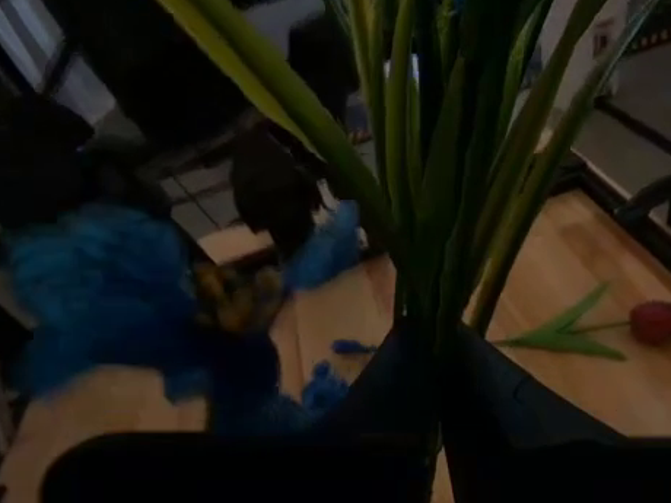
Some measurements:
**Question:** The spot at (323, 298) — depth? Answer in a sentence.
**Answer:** The camera is separated from the spot at (323, 298) by 57.0 cm.

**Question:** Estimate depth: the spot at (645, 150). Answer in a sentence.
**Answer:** The spot at (645, 150) appears at a camera distance of 190.4 cm.

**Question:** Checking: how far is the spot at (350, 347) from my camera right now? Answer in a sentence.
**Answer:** The spot at (350, 347) has a depth from the camera of 49.4 cm.

